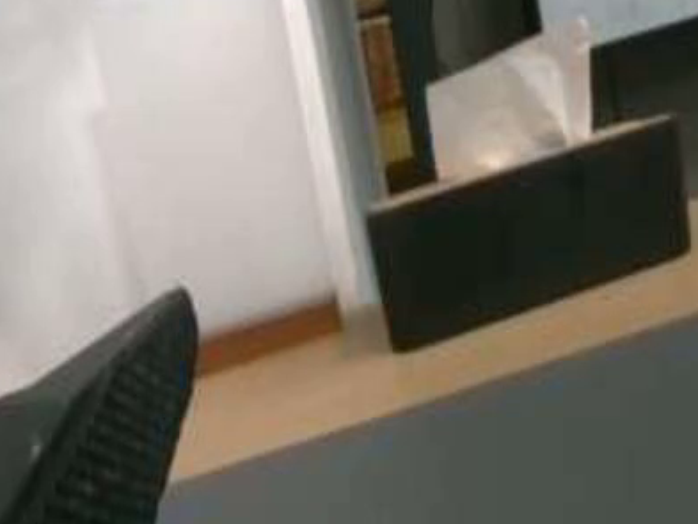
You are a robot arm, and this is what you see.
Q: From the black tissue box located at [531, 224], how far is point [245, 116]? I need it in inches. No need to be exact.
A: approx. 10 inches
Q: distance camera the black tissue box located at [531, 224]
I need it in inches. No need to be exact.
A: approx. 25 inches
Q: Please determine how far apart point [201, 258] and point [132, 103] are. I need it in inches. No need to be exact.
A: approx. 4 inches
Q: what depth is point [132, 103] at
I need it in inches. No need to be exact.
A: approx. 30 inches
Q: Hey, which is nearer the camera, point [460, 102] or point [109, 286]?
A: point [460, 102]
